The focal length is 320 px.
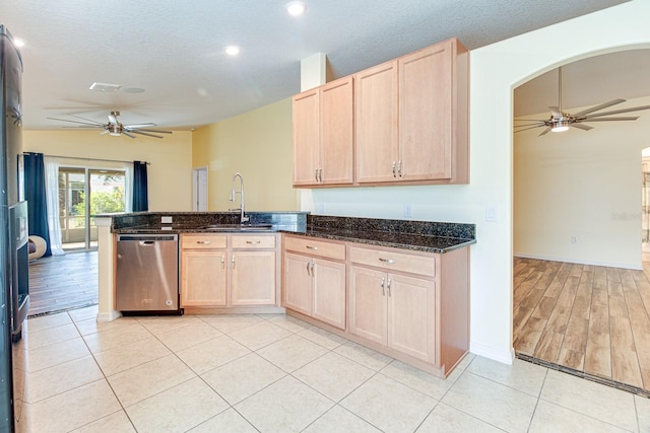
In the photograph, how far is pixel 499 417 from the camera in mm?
1734

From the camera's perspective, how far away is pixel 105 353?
8.00 feet

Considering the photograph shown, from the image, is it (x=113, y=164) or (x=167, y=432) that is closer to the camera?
(x=167, y=432)

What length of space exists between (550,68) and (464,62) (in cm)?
56

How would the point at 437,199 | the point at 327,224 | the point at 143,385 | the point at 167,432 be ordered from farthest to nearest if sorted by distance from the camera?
1. the point at 327,224
2. the point at 437,199
3. the point at 143,385
4. the point at 167,432

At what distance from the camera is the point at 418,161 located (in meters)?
2.42

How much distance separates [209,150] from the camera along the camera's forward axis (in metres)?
7.11

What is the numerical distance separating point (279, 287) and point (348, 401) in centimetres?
148

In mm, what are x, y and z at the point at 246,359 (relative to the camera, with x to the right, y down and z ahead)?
(-581, 1058, 2346)

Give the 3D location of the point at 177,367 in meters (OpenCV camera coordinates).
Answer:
(-1.04, 1.07, 2.24)

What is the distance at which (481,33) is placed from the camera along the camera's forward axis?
2.83 m

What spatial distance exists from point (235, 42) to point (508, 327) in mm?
3369

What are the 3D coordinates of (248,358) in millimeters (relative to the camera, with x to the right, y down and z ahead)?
(-570, 1056, 2359)

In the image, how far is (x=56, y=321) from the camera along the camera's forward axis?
3.07 m

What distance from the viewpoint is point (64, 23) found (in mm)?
2646

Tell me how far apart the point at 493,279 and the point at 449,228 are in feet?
1.60

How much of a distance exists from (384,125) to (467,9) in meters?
1.06

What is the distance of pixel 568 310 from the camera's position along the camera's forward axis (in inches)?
130

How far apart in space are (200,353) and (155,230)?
133 centimetres

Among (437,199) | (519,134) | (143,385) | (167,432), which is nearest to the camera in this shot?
(167,432)

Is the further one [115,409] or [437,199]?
[437,199]

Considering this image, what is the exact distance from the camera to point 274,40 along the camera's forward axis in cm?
298
